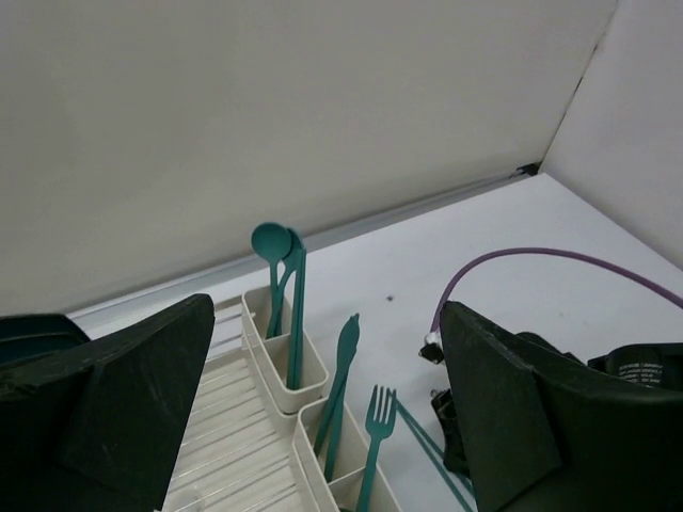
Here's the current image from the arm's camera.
Determine the axial distance between the fingertips and the fork.
(A) 4.2 cm (B) 3.0 cm
(B) 3.0 cm

Which direction, left or right, aligns the end effector with the teal utensil seen at column 349, row 335?
(A) left (B) right
(B) right

side-to-side offset of the fork from fingertips
(A) left by 3.7 cm (B) right by 3.7 cm
(B) right by 3.7 cm

Going 10 cm along the direction the fingers point: short of the dish rack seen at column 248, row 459 still?
(A) No (B) Yes
(A) No

